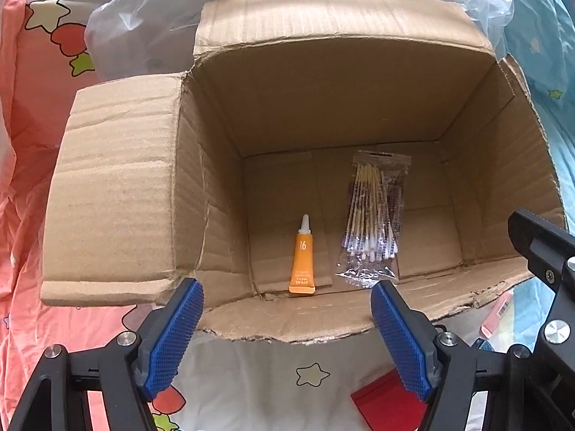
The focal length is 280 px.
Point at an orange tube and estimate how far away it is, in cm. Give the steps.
Pixel: (303, 259)
Endpoints: (302, 219), (302, 294)
Apparent size = 294 − 219 = 75 px
True size ≈ 7.2 cm
Distance = focal length × true size ÷ apparent size = 280 × 7.2 ÷ 75 = 26.9 cm
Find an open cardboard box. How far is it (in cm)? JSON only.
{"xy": [342, 92], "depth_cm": 20.4}
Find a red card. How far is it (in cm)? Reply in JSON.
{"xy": [388, 412], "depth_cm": 19.8}
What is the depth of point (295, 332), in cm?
11.6
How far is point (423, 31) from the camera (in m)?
0.152
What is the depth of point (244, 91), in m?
0.193
